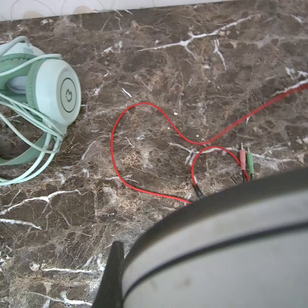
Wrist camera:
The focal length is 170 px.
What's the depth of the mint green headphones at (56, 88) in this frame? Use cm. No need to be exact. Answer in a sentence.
The z-distance from the camera to the mint green headphones at (56, 88) is 23 cm.
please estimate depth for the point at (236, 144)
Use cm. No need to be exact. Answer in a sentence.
In this image, the depth of the point at (236, 144) is roughly 35 cm.
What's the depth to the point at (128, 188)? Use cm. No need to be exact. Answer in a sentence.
In this image, the depth of the point at (128, 188) is roughly 30 cm.
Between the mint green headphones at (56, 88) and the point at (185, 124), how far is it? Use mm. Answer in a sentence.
Between the point at (185, 124) and the mint green headphones at (56, 88), the distance is 230 mm.
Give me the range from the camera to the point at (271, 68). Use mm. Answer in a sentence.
The point at (271, 68) appears at a camera distance of 390 mm.
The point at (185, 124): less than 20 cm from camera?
no
